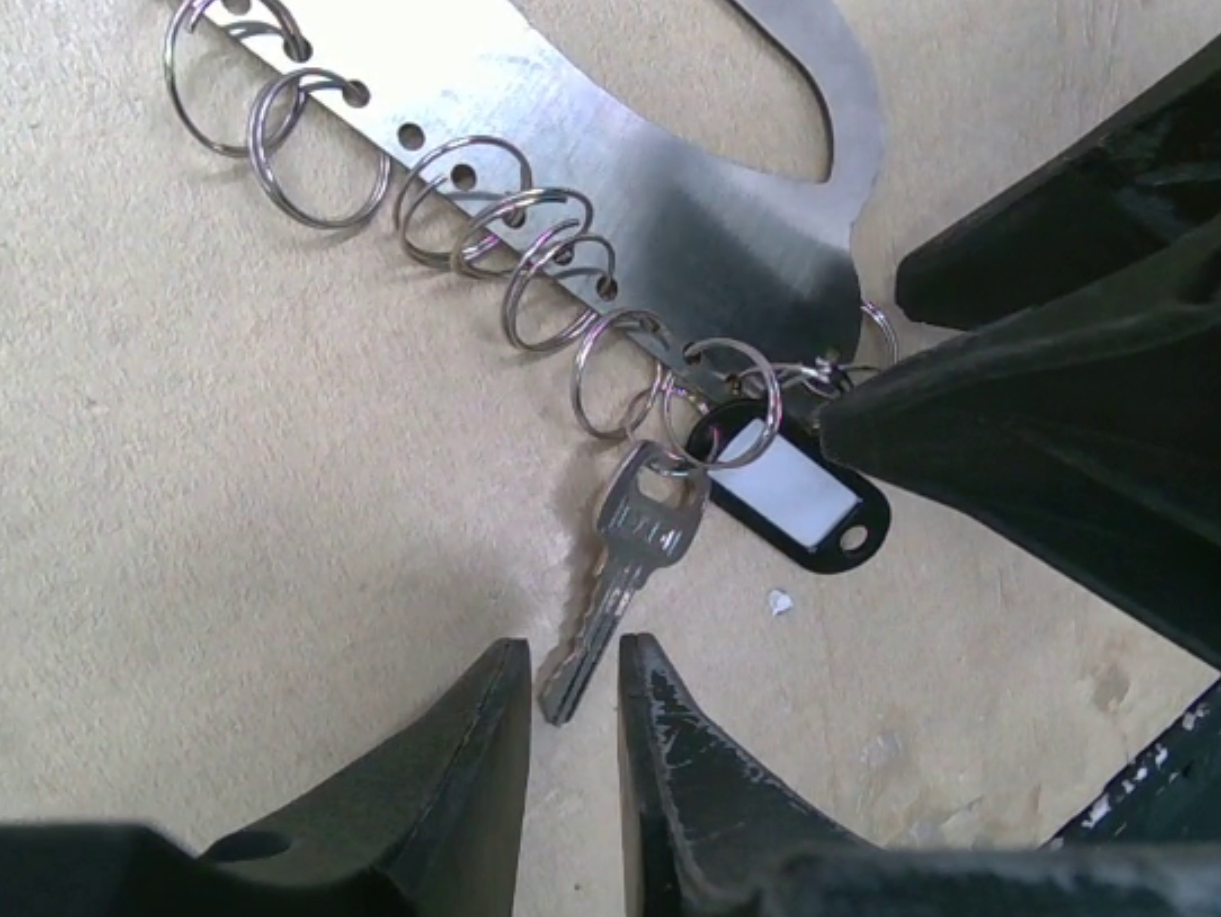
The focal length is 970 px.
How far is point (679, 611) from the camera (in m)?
0.184
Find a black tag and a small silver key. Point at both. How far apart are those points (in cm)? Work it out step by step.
Black tag: at (789, 494), depth ≈ 18.8 cm
Small silver key: at (649, 528), depth ≈ 17.3 cm
Offset in the image plane ≈ 2.8 cm
Depth offset = 18.8 − 17.3 = 1.5 cm
Total distance = √(offset in the image plane² + depth offset²) = √(2.8² + 1.5²) = 3.2 cm
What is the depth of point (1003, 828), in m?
0.231
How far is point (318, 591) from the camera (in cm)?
15.4
